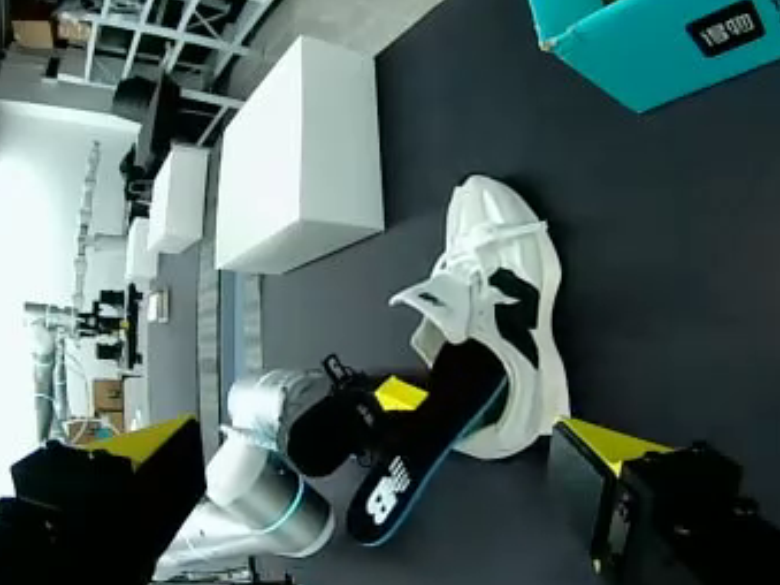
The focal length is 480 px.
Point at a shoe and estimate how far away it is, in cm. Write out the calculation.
Position in the image: (488, 293)
Endpoints: (417, 349), (557, 286)
Apparent span = sqrt((557 - 417)^2 + (349 - 286)^2) = 154 px
Physical span ≈ 14.9 cm
Distance = focal length * physical span / apparent span = 480 * 14.9 / 154 = 46.4 cm
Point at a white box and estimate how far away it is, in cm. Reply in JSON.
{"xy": [300, 155], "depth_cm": 64.2}
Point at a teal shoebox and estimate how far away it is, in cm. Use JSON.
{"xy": [673, 38], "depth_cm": 27.7}
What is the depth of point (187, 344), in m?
1.662
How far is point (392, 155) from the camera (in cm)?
70.8
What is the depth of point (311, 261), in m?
0.875
